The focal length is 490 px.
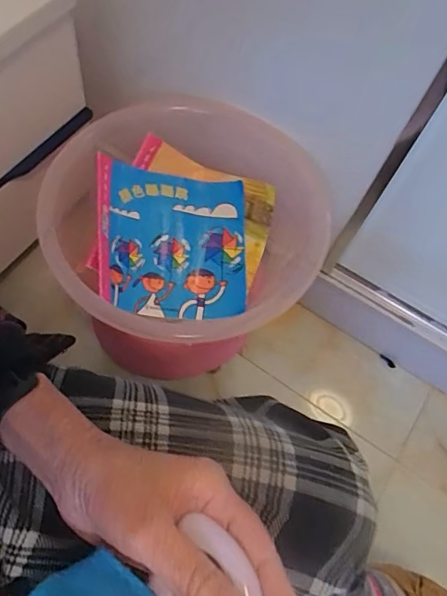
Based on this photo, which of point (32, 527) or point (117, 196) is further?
point (117, 196)

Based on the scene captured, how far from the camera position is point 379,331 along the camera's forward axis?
0.907 m

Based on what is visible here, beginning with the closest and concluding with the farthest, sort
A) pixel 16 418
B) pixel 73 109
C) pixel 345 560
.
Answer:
pixel 16 418, pixel 345 560, pixel 73 109

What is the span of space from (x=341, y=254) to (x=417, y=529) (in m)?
0.451

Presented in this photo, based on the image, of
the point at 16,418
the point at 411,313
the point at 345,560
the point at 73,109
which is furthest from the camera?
the point at 411,313

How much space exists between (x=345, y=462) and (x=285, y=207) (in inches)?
18.25

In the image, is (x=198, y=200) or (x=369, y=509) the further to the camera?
(x=198, y=200)

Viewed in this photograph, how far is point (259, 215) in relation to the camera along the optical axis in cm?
74.6

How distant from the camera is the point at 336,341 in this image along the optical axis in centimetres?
94.6

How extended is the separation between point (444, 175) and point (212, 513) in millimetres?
627

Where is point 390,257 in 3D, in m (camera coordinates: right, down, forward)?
(0.265, -0.069, 0.839)

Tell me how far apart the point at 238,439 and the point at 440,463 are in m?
0.695

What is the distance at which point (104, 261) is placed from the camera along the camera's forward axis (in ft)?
2.050

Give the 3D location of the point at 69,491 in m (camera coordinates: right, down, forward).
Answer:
(-0.082, 0.101, 0.253)

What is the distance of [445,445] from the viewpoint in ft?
2.944

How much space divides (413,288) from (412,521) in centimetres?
37.3

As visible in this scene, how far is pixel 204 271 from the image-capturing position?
0.712 metres

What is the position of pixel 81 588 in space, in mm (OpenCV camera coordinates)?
(-70, 141, 238)

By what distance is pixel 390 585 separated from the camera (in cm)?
63.3

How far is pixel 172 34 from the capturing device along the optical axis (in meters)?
0.668

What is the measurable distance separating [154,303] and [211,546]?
1.489ft

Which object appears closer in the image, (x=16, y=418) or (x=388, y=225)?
(x=16, y=418)

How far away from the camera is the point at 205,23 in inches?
23.84
